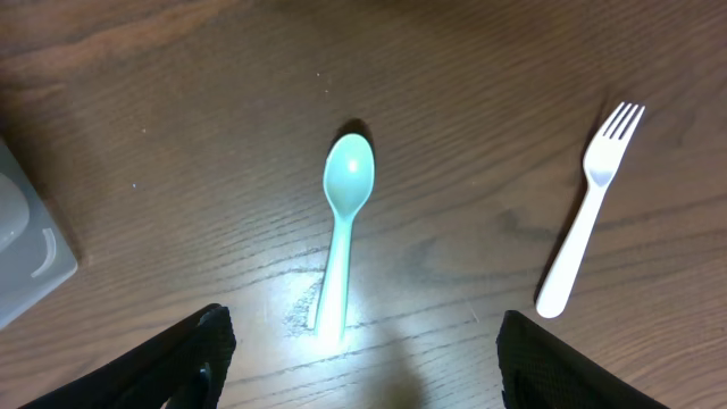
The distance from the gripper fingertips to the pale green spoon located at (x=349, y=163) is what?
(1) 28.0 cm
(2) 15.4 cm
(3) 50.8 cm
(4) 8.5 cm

(2) 15.4 cm

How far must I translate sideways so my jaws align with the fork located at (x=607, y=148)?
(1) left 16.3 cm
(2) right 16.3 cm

(2) right 16.3 cm

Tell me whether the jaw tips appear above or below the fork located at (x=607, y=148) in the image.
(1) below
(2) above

(1) below

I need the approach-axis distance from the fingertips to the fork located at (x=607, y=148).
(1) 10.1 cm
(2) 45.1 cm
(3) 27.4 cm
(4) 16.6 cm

(4) 16.6 cm

